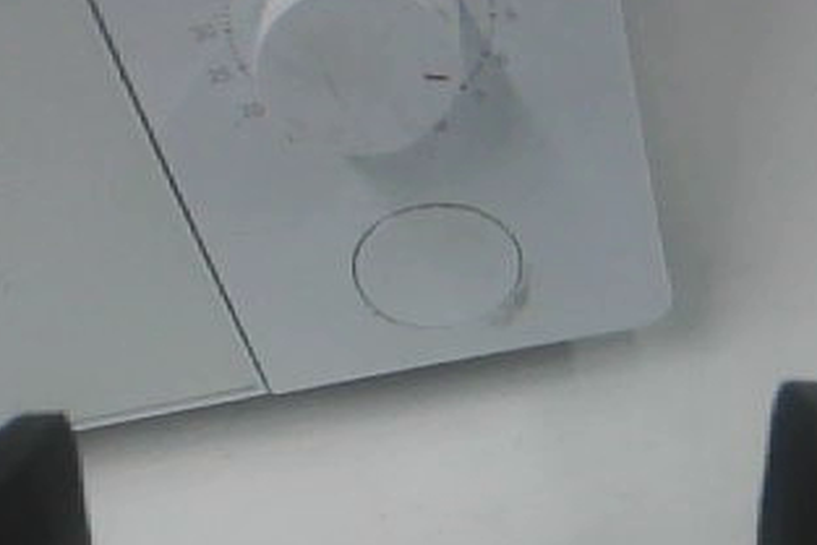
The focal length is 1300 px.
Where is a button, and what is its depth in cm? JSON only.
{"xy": [437, 269], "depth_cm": 27.4}
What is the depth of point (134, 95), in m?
0.25
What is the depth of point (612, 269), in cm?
27.5
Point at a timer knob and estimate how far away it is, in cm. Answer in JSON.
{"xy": [361, 45], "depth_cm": 22.3}
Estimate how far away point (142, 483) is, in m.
0.30
